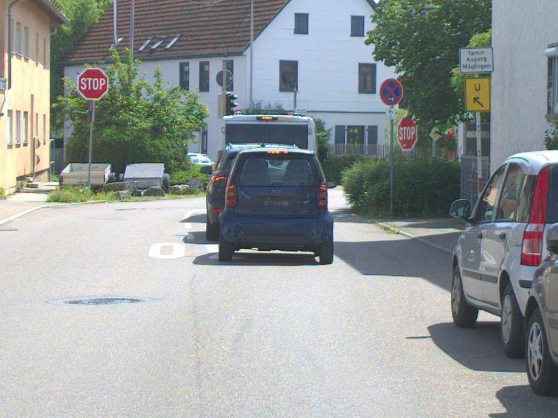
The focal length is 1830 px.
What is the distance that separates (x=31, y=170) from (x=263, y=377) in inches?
1753

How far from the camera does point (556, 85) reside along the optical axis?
28855 millimetres

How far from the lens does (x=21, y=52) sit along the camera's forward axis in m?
52.7

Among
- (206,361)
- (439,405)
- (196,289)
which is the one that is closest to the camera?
(439,405)

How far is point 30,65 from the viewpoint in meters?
55.6

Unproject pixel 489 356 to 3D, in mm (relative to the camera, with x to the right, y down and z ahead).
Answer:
(1568, 1092, 13751)

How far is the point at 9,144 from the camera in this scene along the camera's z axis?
50.9 m

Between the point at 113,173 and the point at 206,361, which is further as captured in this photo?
the point at 113,173

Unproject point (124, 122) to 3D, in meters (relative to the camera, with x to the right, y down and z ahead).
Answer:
(-4.93, -2.76, 58.51)

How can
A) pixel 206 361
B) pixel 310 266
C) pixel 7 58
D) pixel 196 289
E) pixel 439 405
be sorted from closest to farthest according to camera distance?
pixel 439 405 → pixel 206 361 → pixel 196 289 → pixel 310 266 → pixel 7 58

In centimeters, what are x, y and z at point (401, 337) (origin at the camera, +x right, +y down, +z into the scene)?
(99, 103, 1488)

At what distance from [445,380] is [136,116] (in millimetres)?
46562

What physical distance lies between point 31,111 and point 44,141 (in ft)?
16.2

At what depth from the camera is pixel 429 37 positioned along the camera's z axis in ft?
133

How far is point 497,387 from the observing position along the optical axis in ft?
39.1

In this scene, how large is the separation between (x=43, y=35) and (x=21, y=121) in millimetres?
8339

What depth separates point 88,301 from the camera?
1778 centimetres

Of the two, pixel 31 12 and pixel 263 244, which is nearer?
pixel 263 244

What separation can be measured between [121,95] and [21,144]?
12.3 ft

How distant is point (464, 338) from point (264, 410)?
4676 millimetres

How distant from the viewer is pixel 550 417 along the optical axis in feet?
34.8

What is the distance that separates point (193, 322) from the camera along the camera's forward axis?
15.8 metres

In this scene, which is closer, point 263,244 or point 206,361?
point 206,361
